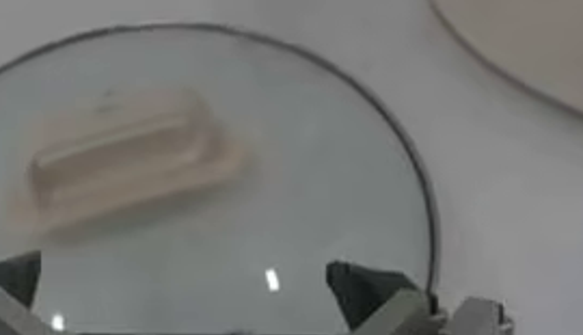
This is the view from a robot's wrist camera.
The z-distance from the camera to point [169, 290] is 0.32 m.
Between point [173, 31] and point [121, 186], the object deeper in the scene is point [173, 31].
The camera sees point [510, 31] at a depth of 0.38 m.
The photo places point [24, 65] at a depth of 0.41 m.
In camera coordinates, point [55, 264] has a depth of 0.32 m.
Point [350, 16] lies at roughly 0.45 m from the camera.
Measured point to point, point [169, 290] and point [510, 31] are 0.21 m apart.
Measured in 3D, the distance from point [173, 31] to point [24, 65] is 0.09 m.
